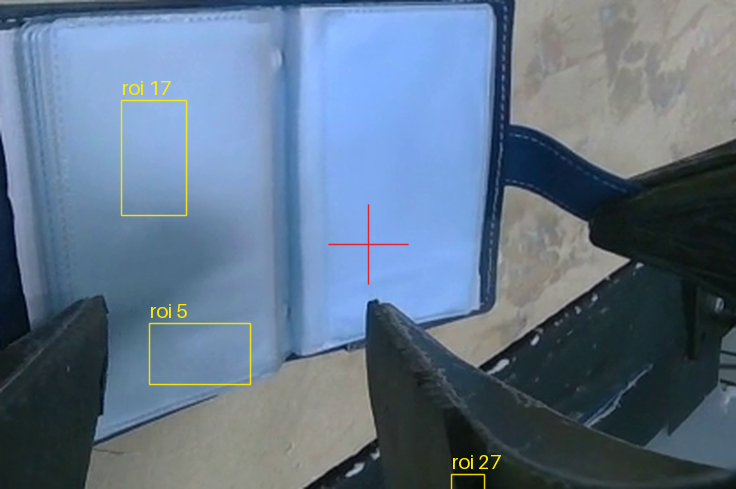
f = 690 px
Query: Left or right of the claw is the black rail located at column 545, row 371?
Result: Right, I think.
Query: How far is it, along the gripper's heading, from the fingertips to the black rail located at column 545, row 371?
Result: Around 63 mm forward.
